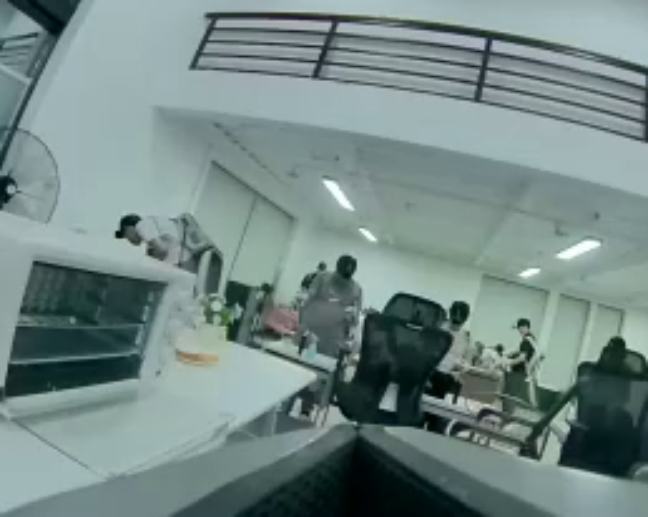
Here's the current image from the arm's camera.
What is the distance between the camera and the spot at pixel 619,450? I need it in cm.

approx. 170.2 cm

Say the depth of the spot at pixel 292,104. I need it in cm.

approx. 314.4 cm

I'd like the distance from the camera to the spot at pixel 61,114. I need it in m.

approx. 2.711 m

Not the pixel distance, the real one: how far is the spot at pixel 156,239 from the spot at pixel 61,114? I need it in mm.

approx. 1498 mm

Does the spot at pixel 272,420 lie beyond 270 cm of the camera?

no

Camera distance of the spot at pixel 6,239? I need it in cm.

approx. 40.3 cm

